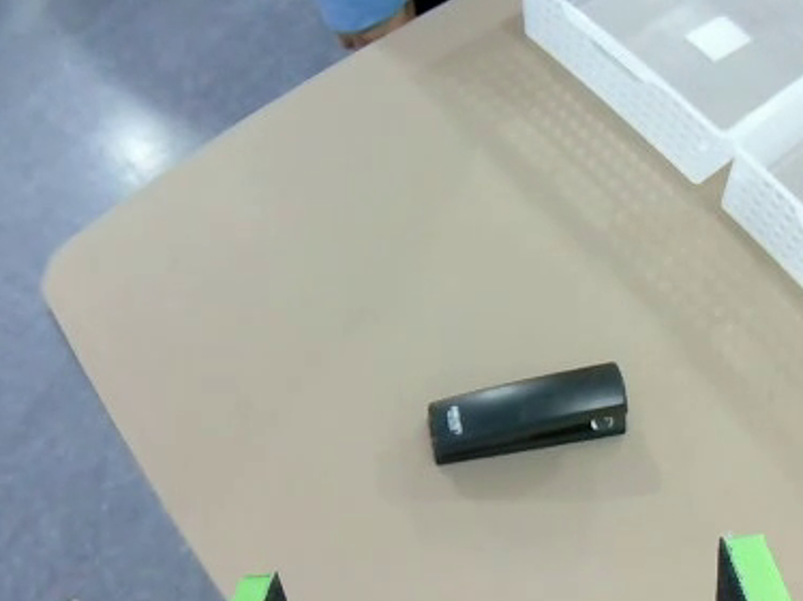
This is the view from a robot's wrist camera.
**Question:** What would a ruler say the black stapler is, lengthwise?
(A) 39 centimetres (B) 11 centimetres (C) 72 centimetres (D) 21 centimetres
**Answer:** B

